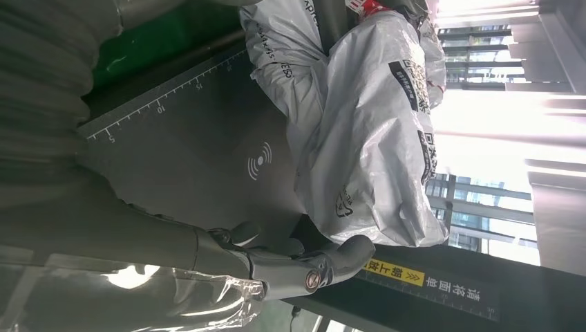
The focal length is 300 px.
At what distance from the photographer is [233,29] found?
32.7 cm

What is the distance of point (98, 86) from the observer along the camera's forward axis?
0.754ft

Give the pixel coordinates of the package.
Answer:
(373, 131)

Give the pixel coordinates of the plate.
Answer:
(200, 159)
